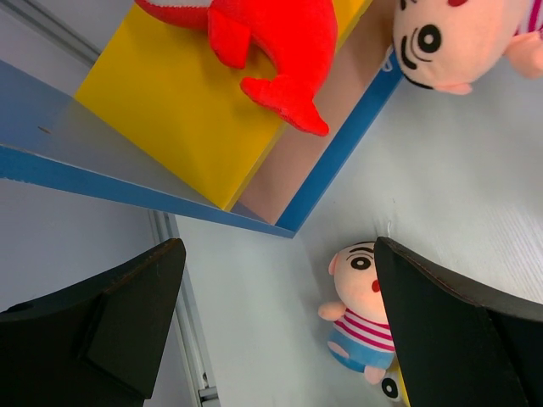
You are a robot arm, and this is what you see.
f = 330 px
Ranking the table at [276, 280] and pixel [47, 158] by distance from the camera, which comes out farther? table at [276, 280]
